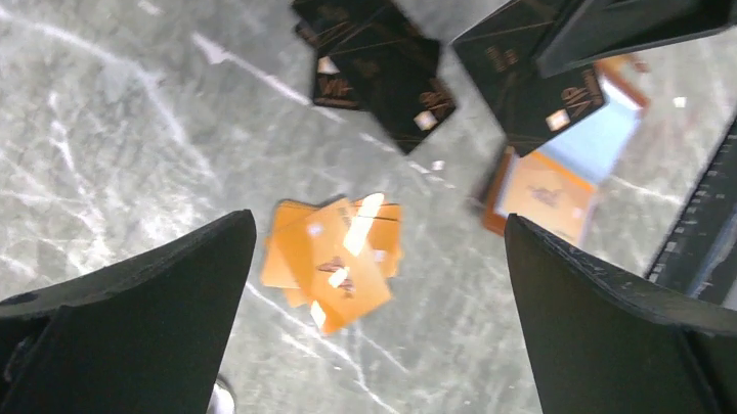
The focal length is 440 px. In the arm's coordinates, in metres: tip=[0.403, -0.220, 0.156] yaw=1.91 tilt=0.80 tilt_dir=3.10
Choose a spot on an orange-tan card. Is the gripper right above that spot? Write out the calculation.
Orange-tan card: pixel (322, 245)
Going straight down, the gripper lands at: (307, 165)
Gap right in the image: about 0.009 m
Gap up in the image: about -0.054 m
Image right, in the arm's axes = (cos(yaw), sin(yaw)) = (cos(1.91), sin(1.91)) = (-0.333, 0.943)
Image up, in the arm's axes = (-sin(yaw), cos(yaw)) = (-0.943, -0.333)
Move = gap right * image right + gap up * image up = 0.009 * (-0.333, 0.943) + (-0.054) * (-0.943, -0.333) = (0.048, 0.026) m
New position = tip + move = (0.403, -0.220) + (0.048, 0.026) = (0.451, -0.194) m
Length of the move = sqrt(0.048^2 + 0.026^2) = 0.055 m
Lined up (within 0.02 m)? 0.055 >= 0.02, so no
